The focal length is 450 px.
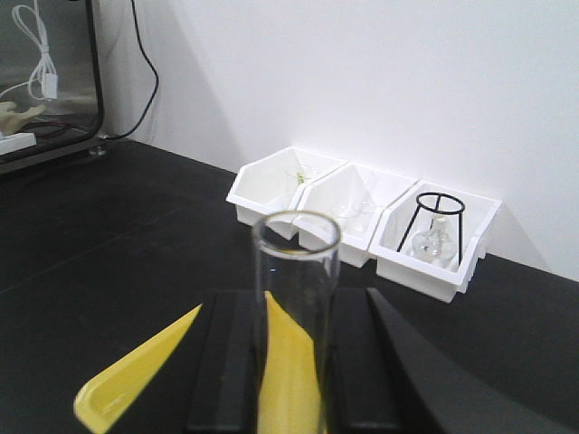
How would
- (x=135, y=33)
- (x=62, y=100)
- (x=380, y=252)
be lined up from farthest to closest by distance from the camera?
(x=135, y=33), (x=62, y=100), (x=380, y=252)

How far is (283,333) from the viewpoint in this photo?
10.2 centimetres

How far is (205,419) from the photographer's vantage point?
71 millimetres

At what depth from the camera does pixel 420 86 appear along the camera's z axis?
2.802ft

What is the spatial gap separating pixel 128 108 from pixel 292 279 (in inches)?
53.43

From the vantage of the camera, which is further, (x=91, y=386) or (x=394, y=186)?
(x=394, y=186)

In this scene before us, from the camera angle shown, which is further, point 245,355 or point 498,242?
point 498,242

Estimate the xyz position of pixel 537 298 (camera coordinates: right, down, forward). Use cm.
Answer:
(41.6, 16.3, 76.2)

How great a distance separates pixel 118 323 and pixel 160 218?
32.7 cm

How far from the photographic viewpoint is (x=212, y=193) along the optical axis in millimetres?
1070

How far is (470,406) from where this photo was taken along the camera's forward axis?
0.068 meters

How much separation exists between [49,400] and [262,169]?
57.8 cm

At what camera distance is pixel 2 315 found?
65.6 cm

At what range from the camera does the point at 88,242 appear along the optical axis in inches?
33.19

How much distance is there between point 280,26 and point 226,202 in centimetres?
40.6

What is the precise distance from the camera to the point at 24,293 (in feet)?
2.302

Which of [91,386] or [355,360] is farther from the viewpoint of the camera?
[91,386]

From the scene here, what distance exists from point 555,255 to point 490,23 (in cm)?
42.7

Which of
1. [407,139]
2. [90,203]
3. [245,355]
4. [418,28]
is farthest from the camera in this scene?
[90,203]

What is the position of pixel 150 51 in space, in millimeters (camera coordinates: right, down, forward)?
(-376, -405, 1213)

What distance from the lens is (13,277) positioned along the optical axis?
738mm

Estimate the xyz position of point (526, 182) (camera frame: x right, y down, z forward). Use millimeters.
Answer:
(422, -36, 808)

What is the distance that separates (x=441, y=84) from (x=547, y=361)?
49.0 cm
